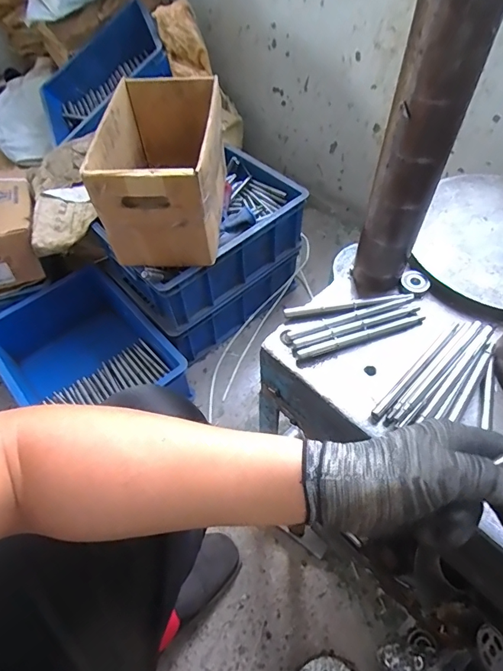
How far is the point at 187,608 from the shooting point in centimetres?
67.7

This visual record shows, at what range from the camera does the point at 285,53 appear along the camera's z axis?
1127mm

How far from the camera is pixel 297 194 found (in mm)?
890

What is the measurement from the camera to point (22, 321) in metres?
0.952

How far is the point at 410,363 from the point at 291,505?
0.244 metres

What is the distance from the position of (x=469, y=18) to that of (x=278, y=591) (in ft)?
2.664

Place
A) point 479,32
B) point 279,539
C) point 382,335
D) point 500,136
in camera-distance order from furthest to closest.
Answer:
point 500,136 → point 279,539 → point 382,335 → point 479,32

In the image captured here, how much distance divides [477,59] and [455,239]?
10.51 inches

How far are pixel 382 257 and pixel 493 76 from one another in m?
0.636

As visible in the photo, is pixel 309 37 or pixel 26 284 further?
pixel 309 37

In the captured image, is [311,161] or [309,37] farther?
[311,161]

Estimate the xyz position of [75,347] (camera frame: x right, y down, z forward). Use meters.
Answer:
(-0.435, 0.029, 1.031)

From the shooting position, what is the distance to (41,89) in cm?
117.8

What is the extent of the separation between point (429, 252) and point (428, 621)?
0.580 meters

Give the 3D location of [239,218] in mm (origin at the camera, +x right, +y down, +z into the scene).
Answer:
(-24, -241, 860)

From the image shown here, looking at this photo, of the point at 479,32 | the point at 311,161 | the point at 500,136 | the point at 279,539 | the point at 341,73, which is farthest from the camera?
the point at 311,161

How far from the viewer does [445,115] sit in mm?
365

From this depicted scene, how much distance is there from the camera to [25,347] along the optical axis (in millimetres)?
987

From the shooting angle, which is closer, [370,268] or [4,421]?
[4,421]

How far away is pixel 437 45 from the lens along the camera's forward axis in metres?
0.319

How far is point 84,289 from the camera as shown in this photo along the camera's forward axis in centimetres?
97.0

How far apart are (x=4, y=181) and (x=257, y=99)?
0.760 meters

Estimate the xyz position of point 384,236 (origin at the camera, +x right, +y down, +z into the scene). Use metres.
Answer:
(0.152, -0.112, 0.474)
